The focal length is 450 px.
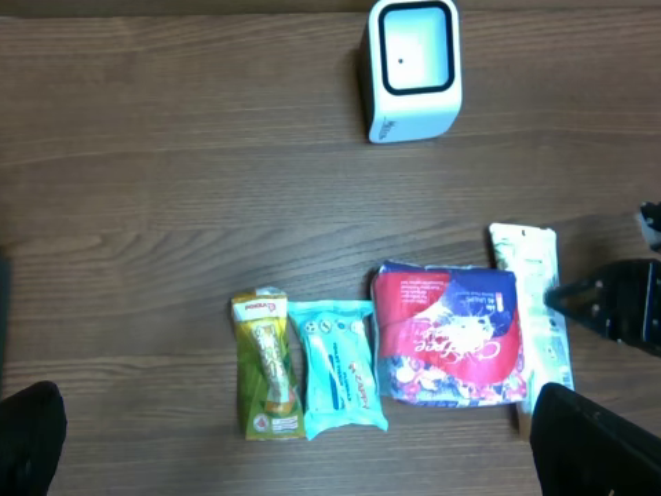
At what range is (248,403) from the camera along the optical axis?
397mm

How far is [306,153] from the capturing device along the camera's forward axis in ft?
1.59

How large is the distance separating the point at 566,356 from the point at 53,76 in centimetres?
60.9

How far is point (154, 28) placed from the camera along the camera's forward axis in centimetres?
48.7

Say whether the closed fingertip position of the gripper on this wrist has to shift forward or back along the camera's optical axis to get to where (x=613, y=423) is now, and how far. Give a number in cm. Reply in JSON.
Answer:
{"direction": "back", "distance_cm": 2.0}

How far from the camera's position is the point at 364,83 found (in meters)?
0.48

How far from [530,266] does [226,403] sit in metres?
0.33

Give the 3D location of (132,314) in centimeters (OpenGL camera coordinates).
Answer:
(-19.7, -6.7, -42.9)

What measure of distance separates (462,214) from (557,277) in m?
0.12

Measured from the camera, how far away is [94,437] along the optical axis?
40.4 centimetres

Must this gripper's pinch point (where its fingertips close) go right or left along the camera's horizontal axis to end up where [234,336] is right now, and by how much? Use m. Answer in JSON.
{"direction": "left", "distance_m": 0.086}

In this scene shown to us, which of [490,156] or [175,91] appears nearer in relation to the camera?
[175,91]

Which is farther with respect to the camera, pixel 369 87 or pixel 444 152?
pixel 444 152

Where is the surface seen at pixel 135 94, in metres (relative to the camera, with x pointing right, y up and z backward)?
(-0.213, 0.168, -0.470)

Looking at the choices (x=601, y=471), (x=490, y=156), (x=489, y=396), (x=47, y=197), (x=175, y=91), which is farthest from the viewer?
(x=490, y=156)

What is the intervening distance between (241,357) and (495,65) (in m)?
0.43

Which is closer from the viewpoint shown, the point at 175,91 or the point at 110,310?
the point at 110,310

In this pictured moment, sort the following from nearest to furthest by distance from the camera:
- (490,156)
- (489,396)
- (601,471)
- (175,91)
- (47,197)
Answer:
(601,471) → (489,396) → (47,197) → (175,91) → (490,156)

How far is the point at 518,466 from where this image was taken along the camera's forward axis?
0.45 metres

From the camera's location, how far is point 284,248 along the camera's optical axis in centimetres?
46.2

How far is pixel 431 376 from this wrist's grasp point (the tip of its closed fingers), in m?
0.33

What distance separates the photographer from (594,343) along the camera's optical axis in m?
0.49

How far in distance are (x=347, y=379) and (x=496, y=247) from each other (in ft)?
0.67

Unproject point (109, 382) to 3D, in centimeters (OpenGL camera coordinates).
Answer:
(-21.5, -13.1, -41.5)

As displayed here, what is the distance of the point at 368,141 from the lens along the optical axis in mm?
495

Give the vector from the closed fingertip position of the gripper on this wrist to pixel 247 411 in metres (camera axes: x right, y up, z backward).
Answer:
(-0.066, -0.113, -0.301)

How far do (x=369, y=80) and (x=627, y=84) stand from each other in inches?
12.65
